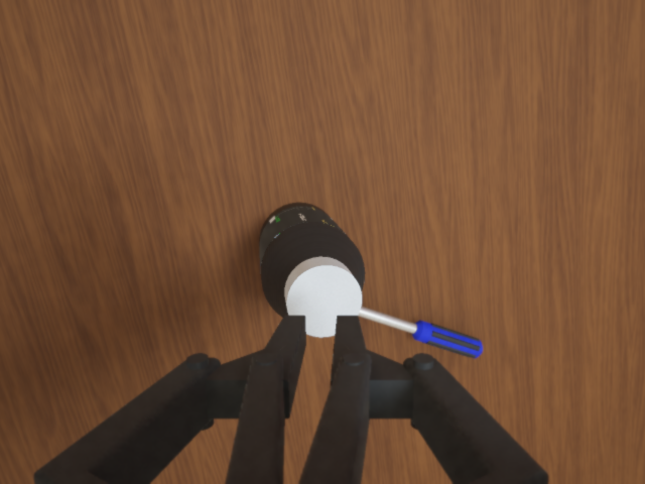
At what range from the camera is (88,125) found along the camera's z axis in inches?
9.98

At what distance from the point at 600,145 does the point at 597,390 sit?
0.190 m

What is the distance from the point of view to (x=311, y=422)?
1.032 ft

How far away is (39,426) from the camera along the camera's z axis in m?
0.288

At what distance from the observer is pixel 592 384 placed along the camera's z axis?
0.344 m

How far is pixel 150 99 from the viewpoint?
25.5 cm

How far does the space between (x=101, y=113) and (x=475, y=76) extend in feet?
0.703

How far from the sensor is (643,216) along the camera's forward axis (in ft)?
1.038

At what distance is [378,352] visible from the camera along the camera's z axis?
310mm

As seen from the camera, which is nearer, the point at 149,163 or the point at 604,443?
the point at 149,163

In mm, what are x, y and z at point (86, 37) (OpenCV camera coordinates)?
(-120, -104, 244)

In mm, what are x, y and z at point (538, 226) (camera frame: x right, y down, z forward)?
(149, -11, 306)

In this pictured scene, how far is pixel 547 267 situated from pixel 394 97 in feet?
0.530

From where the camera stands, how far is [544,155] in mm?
295

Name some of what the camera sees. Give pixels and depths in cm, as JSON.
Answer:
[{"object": "screwdriver", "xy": [429, 334], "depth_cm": 29.7}, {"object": "bottle", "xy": [309, 267], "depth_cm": 18.0}]

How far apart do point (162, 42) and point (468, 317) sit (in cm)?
25.1

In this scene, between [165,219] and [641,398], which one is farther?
[641,398]
